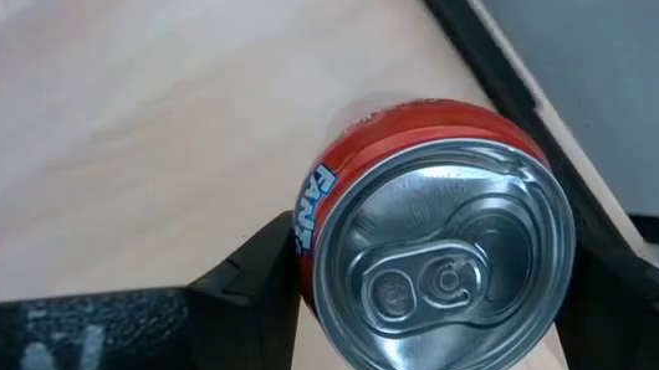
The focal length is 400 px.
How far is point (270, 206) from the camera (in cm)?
21.7
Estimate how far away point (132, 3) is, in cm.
21.7
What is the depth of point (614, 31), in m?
0.977
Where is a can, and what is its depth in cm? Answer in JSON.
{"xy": [435, 225], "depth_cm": 8.5}
